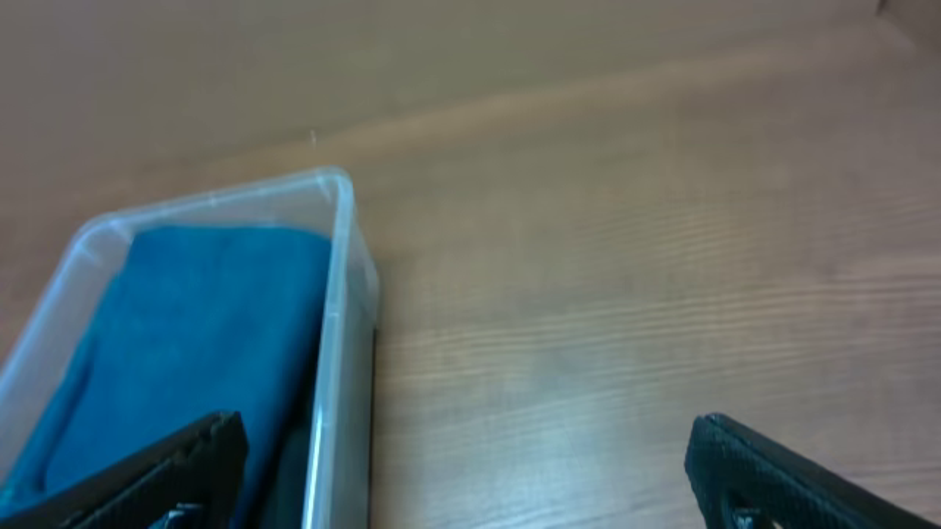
left or right of the gripper, the container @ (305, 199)?
left
How far in front of the end effector tip, along its axis, is the container?
37 cm.
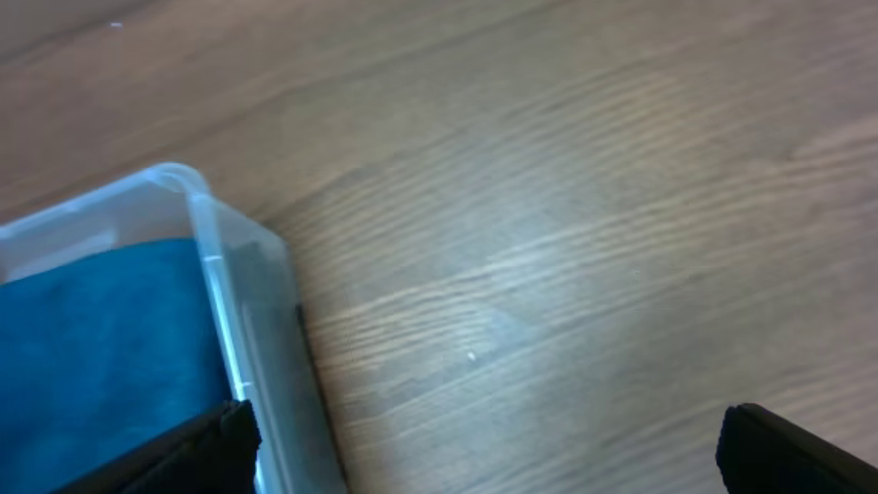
left or right of the gripper, the container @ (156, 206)?
left
How far in front of the end effector tip, along its axis, is the container?
26 cm.
